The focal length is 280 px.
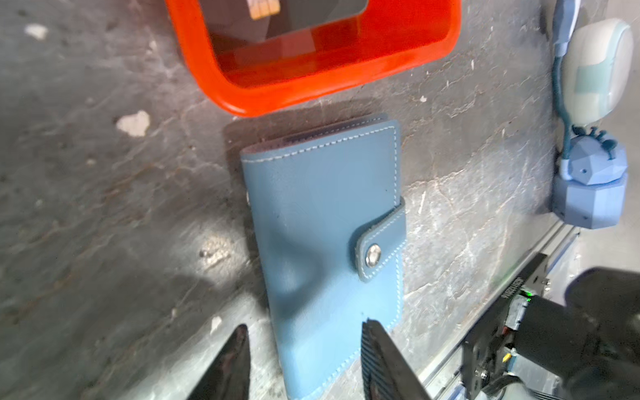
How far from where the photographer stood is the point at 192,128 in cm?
8.7

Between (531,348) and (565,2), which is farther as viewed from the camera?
(531,348)

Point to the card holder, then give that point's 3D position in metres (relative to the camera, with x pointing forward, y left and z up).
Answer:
[324, 242], at (0.110, -0.002, -0.015)

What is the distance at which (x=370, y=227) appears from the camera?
0.407ft

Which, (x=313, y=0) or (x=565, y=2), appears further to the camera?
(x=565, y=2)

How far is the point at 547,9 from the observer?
0.249 m

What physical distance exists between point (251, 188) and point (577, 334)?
0.328 meters

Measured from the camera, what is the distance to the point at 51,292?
0.242 feet

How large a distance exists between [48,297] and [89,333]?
1.5 cm

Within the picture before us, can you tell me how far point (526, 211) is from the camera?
31.4 cm

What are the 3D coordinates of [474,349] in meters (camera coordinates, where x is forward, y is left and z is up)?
(0.261, -0.138, -0.125)

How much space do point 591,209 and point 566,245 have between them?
0.498 ft

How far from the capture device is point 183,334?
9.9cm

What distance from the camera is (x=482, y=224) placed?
0.808 ft

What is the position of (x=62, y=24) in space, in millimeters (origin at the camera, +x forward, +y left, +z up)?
(64, 64, 41)

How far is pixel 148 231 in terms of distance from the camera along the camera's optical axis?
86 millimetres

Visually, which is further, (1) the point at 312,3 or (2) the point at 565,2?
(2) the point at 565,2

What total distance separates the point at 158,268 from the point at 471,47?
0.212 m
